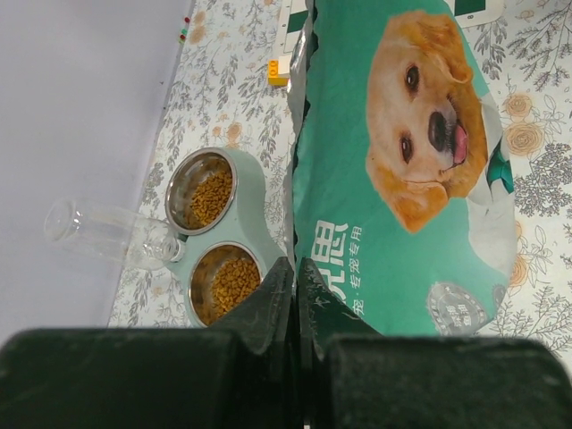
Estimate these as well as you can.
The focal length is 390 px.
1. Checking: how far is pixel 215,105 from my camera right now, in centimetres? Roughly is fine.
About 67 cm from the camera.
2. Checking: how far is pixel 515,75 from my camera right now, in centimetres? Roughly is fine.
About 44 cm from the camera.
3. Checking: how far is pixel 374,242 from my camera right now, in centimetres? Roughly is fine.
About 18 cm from the camera.
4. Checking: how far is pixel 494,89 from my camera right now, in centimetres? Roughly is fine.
About 44 cm from the camera.
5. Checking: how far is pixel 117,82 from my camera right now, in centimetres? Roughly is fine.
About 69 cm from the camera.
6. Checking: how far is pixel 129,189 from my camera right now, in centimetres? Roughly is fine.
About 71 cm from the camera.
